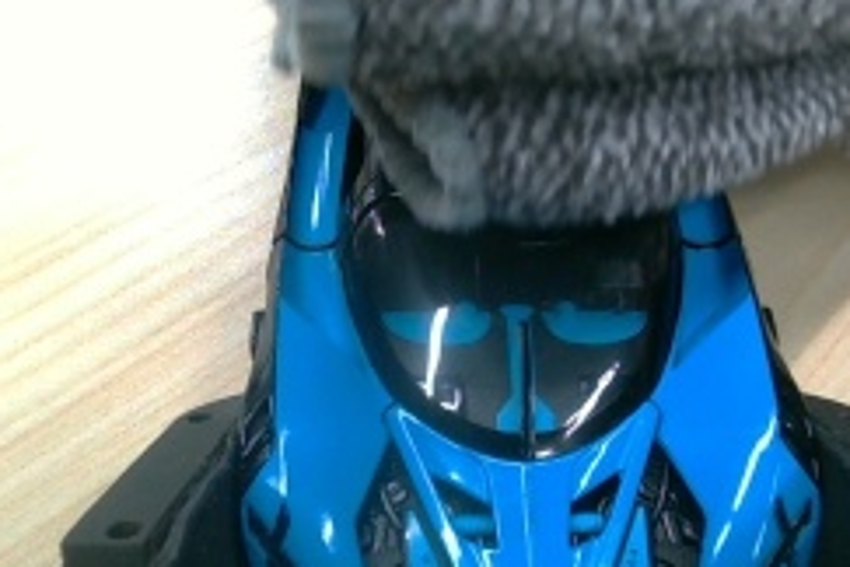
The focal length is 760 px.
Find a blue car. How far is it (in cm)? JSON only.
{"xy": [529, 505], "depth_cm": 7.6}
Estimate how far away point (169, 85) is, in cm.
15.5
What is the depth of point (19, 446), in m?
0.114
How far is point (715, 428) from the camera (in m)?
0.079
